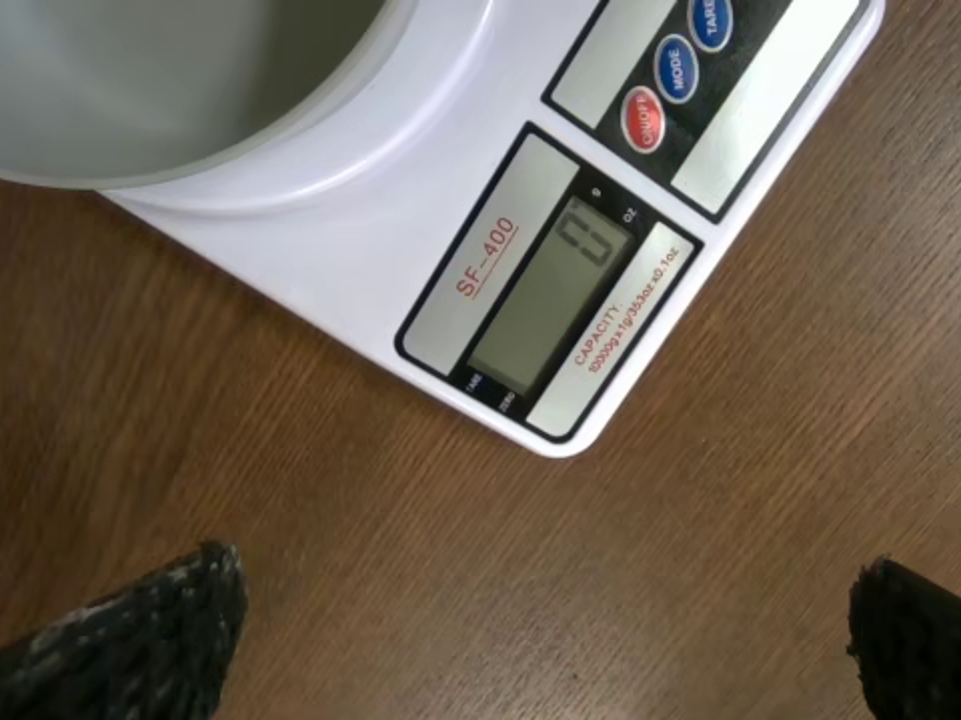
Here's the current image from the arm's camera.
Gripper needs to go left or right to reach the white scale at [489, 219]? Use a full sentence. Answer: The white scale at [489, 219] is positioned to the gripper's left.
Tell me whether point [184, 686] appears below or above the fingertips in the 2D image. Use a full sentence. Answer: Point [184, 686] appears below the fingertips in the 2D image.
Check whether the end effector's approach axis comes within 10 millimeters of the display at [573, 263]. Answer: no
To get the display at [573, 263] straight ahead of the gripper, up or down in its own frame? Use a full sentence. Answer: For pointing at the display at [573, 263], the required vertical shift in the gripper frame is up.
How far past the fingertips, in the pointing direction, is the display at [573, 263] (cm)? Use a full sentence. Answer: The approach depth from the fingertips to the display at [573, 263] is about 9.4 centimeters.
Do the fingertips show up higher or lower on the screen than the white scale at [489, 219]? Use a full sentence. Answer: The fingertips are lower in the photo.
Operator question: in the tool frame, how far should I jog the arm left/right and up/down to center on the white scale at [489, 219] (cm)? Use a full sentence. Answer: The in-plane displacement from the gripper axis to the white scale at [489, 219] amounts to 1.7 centimeters to the left and 3.2 centimeters up.
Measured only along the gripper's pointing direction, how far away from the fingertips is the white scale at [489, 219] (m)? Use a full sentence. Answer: Projected onto the approach axis, the distance from the fingertips to the white scale at [489, 219] comes to 0.094 meters.
